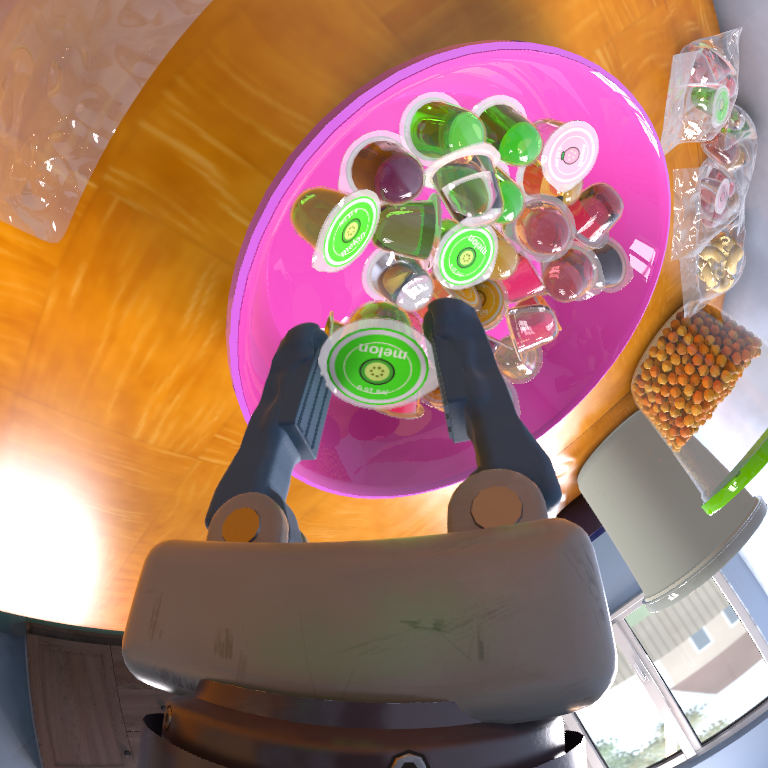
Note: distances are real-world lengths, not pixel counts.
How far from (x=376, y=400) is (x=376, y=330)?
1.04 inches

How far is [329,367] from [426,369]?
0.03 metres

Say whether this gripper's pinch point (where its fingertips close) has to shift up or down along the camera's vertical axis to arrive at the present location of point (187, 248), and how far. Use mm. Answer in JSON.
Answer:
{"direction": "up", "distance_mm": 42}

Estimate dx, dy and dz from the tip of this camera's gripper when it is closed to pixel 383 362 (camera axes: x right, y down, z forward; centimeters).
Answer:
(0.1, 0.8, -1.3)

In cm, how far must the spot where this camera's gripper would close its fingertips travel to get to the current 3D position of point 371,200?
5.4

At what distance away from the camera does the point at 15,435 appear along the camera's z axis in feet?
0.48

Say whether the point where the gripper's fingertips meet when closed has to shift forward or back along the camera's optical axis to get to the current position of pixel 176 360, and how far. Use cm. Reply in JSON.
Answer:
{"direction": "forward", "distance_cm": 4.7}

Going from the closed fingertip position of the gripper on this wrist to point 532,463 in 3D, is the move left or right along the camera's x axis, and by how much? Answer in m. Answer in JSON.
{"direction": "right", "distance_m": 0.030}

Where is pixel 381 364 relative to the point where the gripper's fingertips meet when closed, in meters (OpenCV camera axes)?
(0.001, 0.008, -0.013)

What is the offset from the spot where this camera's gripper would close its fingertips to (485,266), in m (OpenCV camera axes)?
(0.048, -0.041, 0.046)

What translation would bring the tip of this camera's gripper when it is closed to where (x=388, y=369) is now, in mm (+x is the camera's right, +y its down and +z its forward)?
(3, 10, -12)

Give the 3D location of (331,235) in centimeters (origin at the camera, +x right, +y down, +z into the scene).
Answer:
(-1.8, -5.1, 12.5)

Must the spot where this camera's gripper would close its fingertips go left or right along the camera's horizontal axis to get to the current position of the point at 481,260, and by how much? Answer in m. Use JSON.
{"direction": "right", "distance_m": 0.046}

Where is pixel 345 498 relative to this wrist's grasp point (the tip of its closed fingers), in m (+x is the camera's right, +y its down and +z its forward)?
(-0.031, 0.111, 0.194)

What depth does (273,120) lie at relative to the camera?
11.8cm

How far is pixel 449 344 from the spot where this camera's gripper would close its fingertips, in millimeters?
29

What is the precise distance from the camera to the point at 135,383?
167mm

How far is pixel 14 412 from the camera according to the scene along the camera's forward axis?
139 mm

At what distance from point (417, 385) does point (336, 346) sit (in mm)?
27

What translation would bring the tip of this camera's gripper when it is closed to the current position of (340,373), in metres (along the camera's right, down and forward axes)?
(-0.011, 0.011, -0.010)
